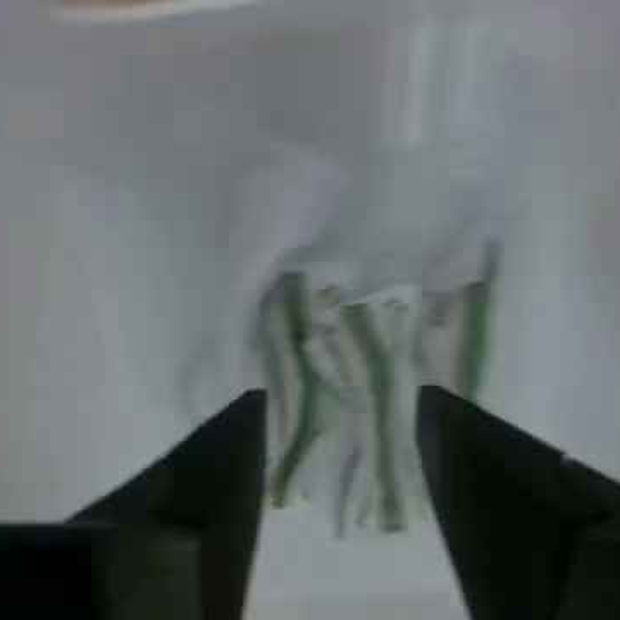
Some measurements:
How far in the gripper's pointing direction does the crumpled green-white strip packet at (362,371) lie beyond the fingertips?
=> 4.1 cm
